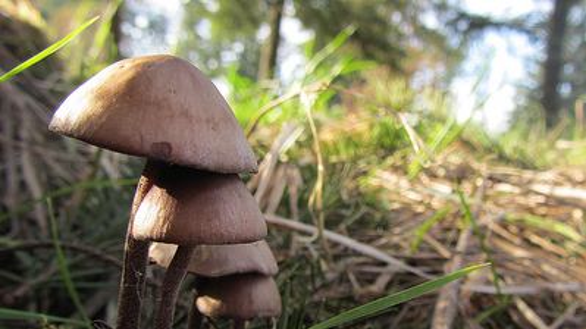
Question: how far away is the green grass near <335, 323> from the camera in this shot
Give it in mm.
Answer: 159 millimeters

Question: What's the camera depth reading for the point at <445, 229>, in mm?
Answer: 349 millimeters

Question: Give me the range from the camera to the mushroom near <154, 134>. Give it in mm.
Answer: 144 millimeters

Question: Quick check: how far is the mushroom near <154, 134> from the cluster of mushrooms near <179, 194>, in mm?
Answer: 21 millimeters

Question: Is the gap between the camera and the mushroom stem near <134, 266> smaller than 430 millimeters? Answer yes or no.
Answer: Yes

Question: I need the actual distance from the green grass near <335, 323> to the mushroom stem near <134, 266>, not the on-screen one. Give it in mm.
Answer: 56 millimeters

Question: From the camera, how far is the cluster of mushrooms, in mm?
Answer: 161 millimeters

